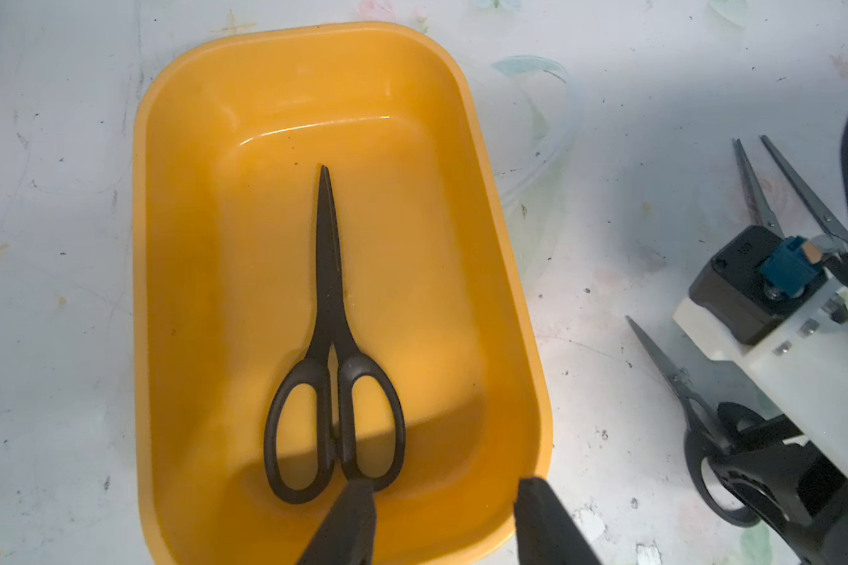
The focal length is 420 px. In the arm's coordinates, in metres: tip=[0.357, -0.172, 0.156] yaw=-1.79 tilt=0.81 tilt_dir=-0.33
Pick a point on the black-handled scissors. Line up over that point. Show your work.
Black-handled scissors: pixel (334, 337)
Spot straight below the gripper: (416, 431)
Gap right in the picture ≈ -0.047 m
Gap up in the picture ≈ 0.046 m
Picture right, in the arm's axes = (cos(yaw), sin(yaw)) = (cos(-1.79), sin(-1.79)) = (-0.217, -0.976)
Picture up, in the arm's axes = (-sin(yaw), cos(yaw)) = (0.976, -0.217)
Move = gap right * picture right + gap up * picture up = -0.047 * (-0.217, -0.976) + 0.046 * (0.976, -0.217) = (0.055, 0.036) m
New position = tip + move = (0.357, -0.172) + (0.055, 0.036) = (0.412, -0.136) m
Length of the move = sqrt(0.055^2 + 0.036^2) = 0.066 m
Lined up before moving (within 0.02 m)? 0.066 >= 0.02, so no
